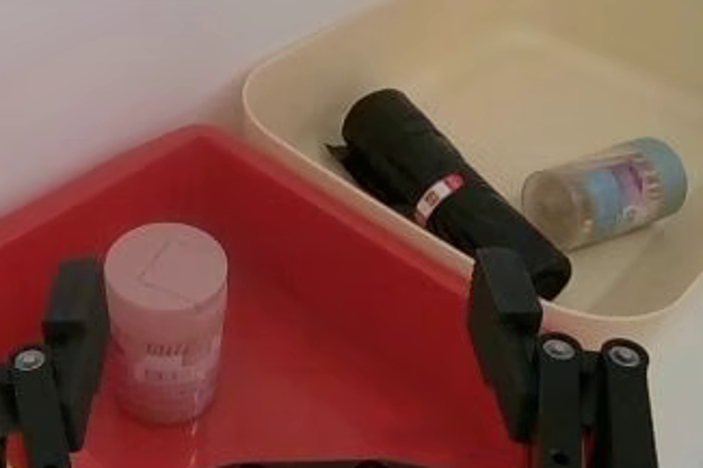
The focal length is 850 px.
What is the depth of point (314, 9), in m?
0.509
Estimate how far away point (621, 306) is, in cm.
47.2
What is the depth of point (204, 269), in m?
0.349
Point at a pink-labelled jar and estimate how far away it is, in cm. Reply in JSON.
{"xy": [167, 269], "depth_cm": 34.6}
